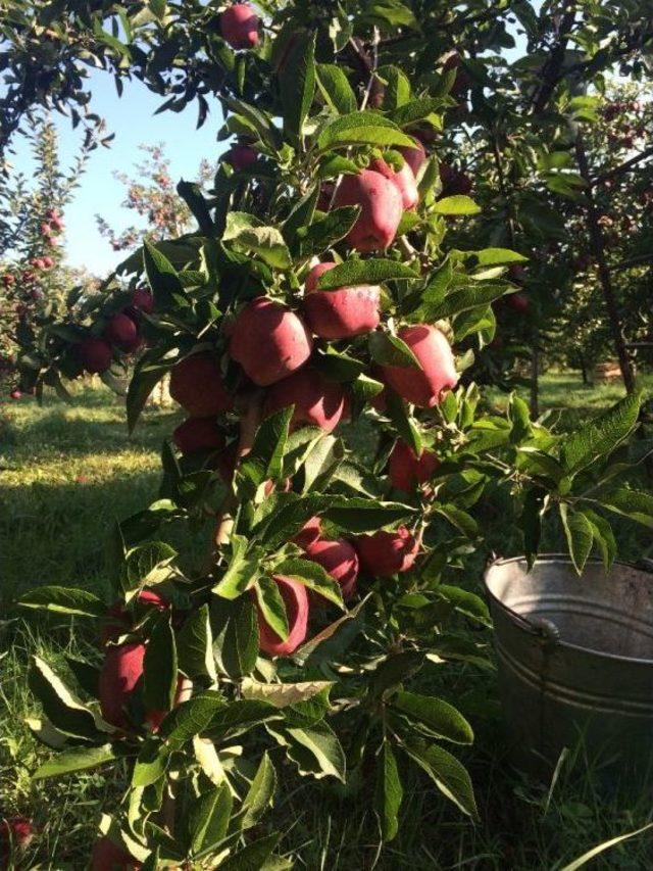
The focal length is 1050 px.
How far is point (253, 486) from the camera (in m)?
0.994
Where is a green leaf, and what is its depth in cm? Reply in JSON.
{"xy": [298, 86], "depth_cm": 105.5}
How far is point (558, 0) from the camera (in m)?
2.077
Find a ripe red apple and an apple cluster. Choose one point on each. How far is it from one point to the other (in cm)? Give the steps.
Ripe red apple: pixel (119, 680), depth ≈ 98.3 cm
Apple cluster: pixel (116, 334), depth ≈ 152.7 cm
Gap in the image plane ≈ 39.1 cm
Depth gap = 152.7 - 98.3 = 54.4 cm
Total distance = sqrt(gap in the image plane^2 + depth gap^2) = sqrt(39.1^2 + 54.4^2) = 67.0 cm
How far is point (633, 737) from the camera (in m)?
1.614
